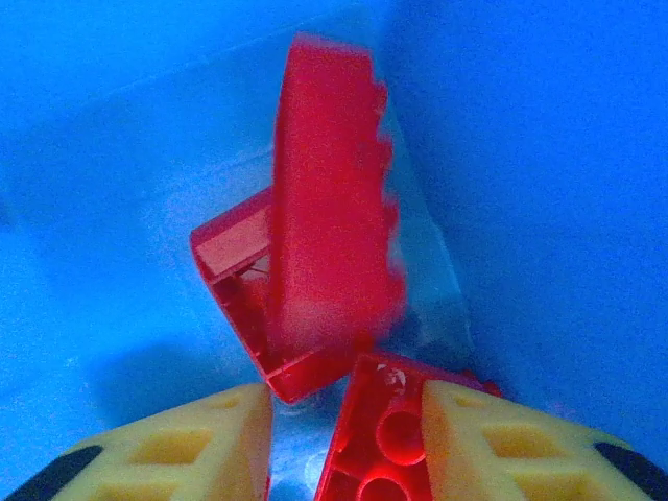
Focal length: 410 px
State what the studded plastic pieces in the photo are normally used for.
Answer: Building toy structures
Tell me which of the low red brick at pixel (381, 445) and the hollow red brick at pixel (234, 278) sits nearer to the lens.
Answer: the low red brick
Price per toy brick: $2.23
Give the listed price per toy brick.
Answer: $2.23
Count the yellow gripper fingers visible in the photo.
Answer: There are two yellow gripper fingers.
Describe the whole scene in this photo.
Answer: Several red plastic toy bricks lie at odd angles on a blue surface that looks like the inside of a bin. One brick in the middle is blurry, with its studs along its right side. Two yellow gripper fingers with rectangular openings reach in from the bottom edge.
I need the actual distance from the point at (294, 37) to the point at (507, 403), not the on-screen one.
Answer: about 12 centimetres
